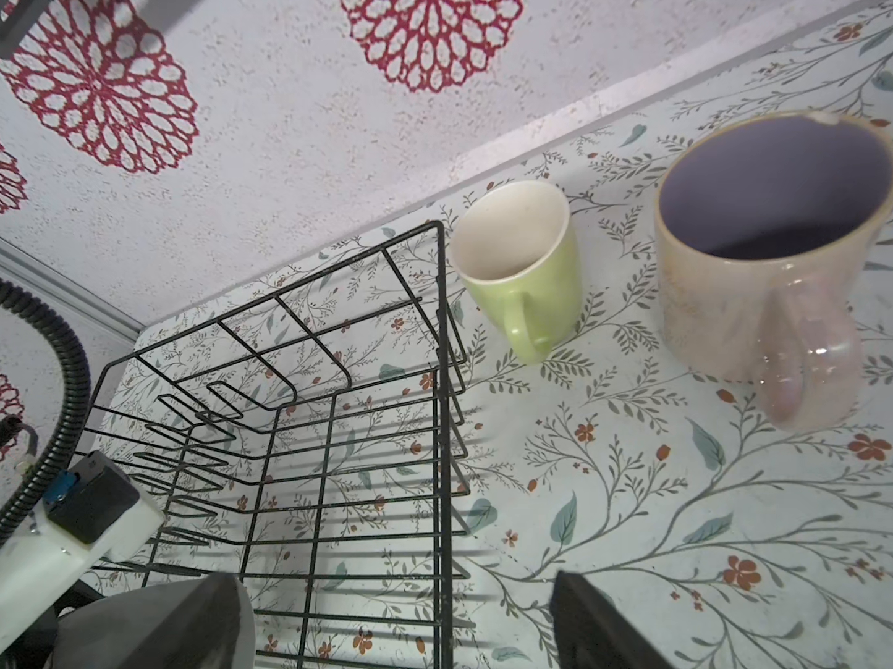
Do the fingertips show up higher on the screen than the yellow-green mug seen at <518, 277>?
No

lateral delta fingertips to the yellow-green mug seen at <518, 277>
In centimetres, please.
7.5 centimetres to the right

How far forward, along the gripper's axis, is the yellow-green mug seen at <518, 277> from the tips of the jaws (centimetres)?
About 19.2 centimetres

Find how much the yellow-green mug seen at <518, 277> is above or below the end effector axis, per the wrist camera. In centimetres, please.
1.7 centimetres up

